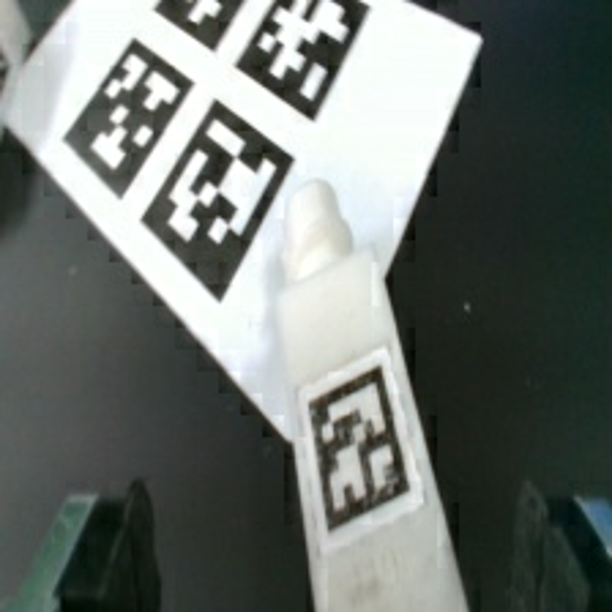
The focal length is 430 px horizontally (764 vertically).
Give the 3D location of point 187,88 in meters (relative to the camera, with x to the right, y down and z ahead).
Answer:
(-0.059, -0.057, 0.208)

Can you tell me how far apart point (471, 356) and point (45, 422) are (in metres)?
0.150

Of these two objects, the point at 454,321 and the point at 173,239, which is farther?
the point at 173,239

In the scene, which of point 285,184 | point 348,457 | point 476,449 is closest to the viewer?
point 348,457

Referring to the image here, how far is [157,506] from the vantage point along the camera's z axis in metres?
0.140

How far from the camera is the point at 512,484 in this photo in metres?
0.125

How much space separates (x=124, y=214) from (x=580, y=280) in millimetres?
176

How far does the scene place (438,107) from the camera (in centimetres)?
17.9

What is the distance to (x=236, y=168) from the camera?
18.5 cm

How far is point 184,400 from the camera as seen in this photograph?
0.151 meters

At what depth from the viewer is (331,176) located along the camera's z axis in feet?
0.575

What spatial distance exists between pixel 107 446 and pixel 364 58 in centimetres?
13.8

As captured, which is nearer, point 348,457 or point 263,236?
point 348,457

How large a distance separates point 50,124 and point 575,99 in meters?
0.237

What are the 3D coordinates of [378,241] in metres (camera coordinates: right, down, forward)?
(0.025, -0.013, 0.161)

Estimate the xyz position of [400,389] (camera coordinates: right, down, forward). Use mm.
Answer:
(22, 12, 107)

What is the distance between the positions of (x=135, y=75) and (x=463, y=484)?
186 mm

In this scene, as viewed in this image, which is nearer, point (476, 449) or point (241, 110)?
point (476, 449)

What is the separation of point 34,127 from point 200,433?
144 millimetres

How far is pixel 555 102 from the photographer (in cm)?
17.1

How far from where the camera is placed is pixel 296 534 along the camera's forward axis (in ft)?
0.426

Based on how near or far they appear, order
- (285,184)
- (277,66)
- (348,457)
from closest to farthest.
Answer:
(348,457), (285,184), (277,66)

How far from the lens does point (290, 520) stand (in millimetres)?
131
